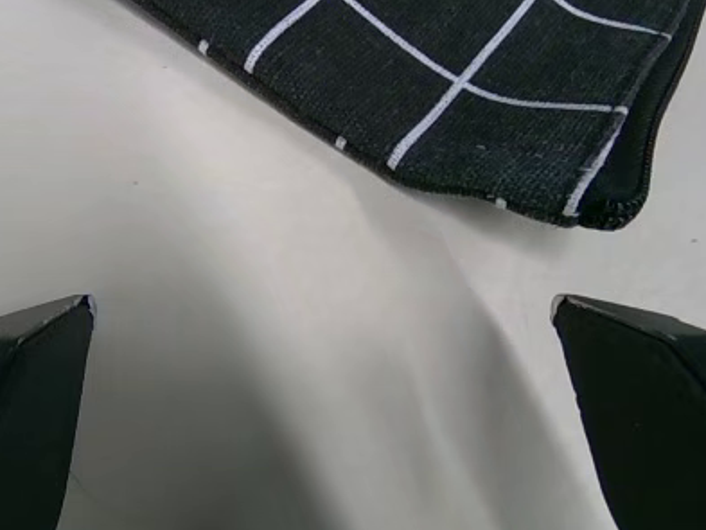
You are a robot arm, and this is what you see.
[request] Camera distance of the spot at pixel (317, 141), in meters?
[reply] Roughly 0.144 m
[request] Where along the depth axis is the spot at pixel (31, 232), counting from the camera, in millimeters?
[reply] Roughly 114 mm
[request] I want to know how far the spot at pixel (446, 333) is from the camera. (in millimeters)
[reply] Roughly 130 mm
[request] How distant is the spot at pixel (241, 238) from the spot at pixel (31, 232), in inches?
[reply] Roughly 1.4 in
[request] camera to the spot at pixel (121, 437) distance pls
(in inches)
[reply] Roughly 4.0 in
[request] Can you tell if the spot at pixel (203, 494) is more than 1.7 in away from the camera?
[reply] Yes
